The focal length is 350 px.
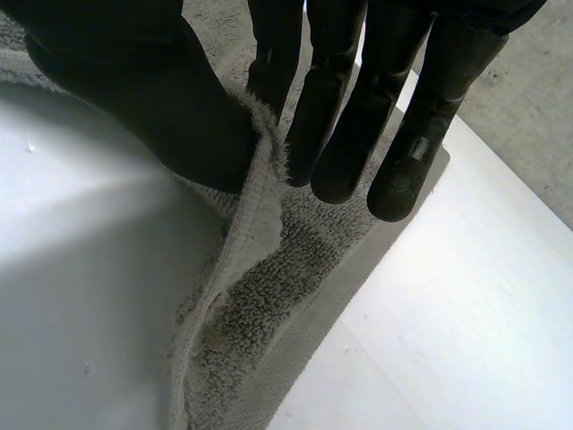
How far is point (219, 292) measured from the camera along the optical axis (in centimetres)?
14.5

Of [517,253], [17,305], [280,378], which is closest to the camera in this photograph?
[17,305]

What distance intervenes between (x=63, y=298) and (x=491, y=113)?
2.113ft

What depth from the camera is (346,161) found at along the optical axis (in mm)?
121

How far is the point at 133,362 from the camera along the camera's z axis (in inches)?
4.51

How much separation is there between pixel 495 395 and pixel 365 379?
100mm

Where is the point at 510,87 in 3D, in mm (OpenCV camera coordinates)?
(355, -195, 545)

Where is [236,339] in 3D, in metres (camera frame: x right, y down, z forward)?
(-0.018, 0.050, 0.137)

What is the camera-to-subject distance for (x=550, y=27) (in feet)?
1.634

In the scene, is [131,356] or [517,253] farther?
[517,253]

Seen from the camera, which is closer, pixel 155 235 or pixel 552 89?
pixel 155 235

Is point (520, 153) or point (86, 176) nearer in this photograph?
point (86, 176)

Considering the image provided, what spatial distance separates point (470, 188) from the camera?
39.5 cm

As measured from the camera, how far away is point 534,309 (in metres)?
0.297

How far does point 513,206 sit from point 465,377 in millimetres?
334

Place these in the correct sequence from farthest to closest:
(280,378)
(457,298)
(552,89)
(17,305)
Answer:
(552,89)
(457,298)
(280,378)
(17,305)

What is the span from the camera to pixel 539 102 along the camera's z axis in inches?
20.88

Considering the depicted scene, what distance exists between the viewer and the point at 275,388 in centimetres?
13.5

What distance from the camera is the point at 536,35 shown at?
50.9cm

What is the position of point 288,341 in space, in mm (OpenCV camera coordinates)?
(2, 55, 149)

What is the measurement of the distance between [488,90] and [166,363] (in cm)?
62.9

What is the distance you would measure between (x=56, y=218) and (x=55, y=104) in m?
0.059

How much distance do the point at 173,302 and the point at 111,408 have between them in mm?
39
